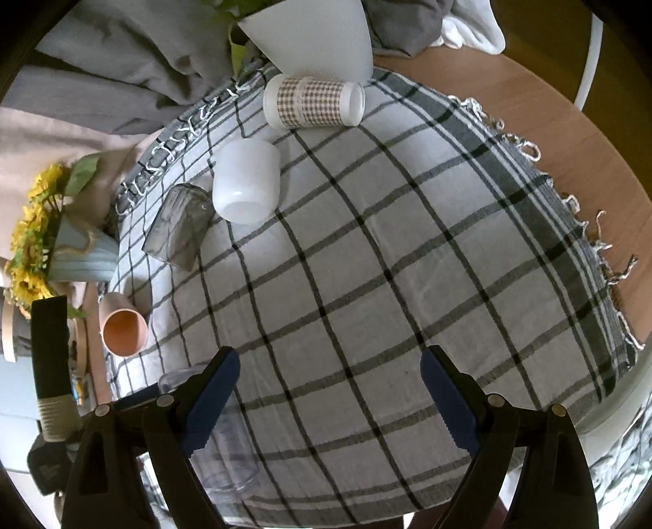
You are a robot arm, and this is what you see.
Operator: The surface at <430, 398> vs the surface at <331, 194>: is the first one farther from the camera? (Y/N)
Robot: N.
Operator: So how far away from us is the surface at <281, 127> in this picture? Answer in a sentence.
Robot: That's 24.5 cm.
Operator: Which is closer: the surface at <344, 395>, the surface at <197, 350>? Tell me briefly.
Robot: The surface at <344, 395>, it seems.
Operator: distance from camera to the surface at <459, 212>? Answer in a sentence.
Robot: Its depth is about 17.5 cm.
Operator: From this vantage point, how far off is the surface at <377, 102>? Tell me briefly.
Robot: Looks like 22.9 cm.
